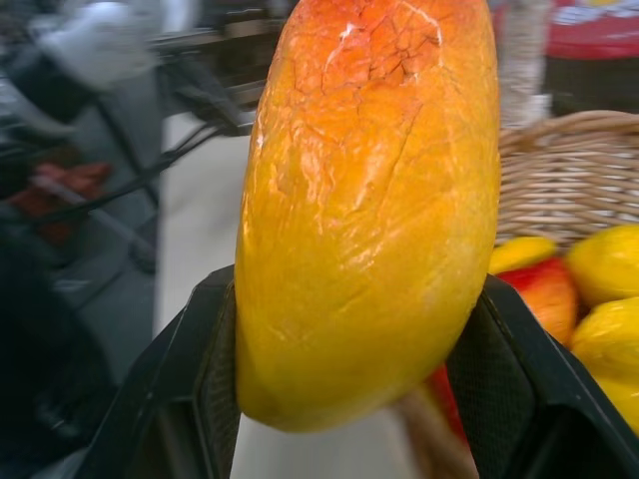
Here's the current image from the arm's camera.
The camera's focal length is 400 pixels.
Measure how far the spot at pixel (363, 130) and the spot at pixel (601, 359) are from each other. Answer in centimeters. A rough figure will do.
About 18 cm, straight-line.
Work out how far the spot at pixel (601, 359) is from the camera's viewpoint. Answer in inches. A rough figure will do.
About 7 in.
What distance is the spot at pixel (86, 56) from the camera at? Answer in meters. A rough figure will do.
Roughly 0.26 m from the viewpoint.
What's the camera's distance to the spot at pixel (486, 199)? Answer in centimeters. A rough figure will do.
It's 6 cm away.
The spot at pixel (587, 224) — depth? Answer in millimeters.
About 225 mm.
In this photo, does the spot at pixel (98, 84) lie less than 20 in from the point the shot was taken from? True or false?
true
